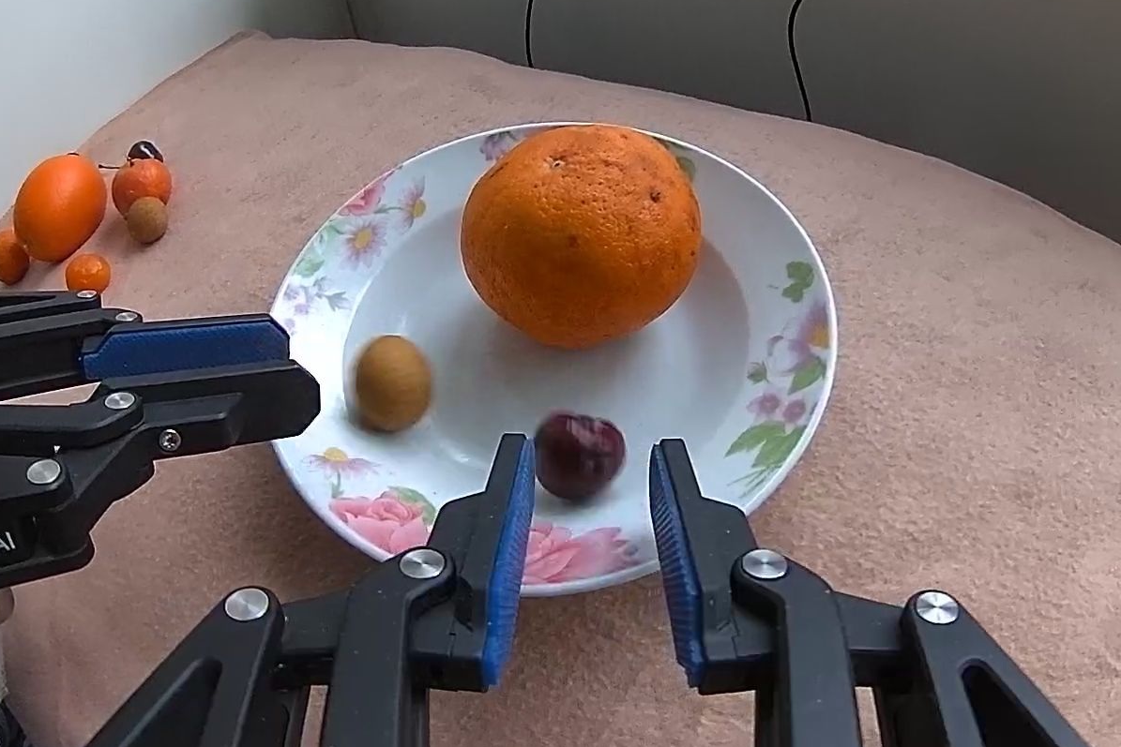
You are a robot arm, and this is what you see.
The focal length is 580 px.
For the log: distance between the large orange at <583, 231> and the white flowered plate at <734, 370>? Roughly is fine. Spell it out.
Six centimetres.
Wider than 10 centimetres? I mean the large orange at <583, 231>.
No.
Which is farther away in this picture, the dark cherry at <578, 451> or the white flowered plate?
The white flowered plate.
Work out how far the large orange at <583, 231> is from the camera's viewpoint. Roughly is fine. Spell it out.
Fifteen centimetres.
